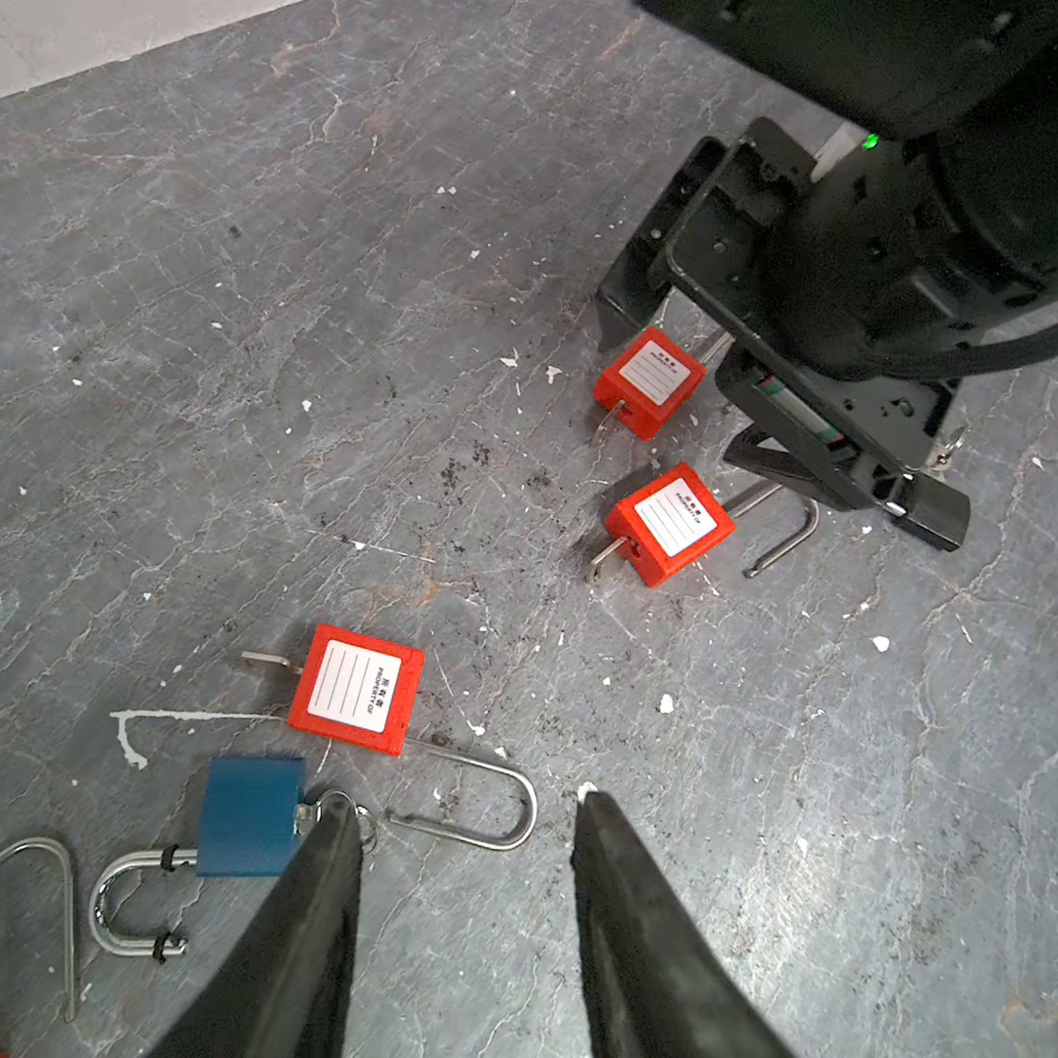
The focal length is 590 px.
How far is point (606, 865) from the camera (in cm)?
7.7
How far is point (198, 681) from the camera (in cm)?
24.8
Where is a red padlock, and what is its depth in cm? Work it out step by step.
Position in the image: (650, 380)
Endpoints: (618, 418), (678, 347)
Size in pixels = √((678 − 618)² + (418 − 347)²) = 93 px
Actual size ≈ 4.8 cm
Depth = focal length × actual size / size in pixels = 590 × 4.8 / 93 = 30.5 cm
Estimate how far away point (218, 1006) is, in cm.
5.8
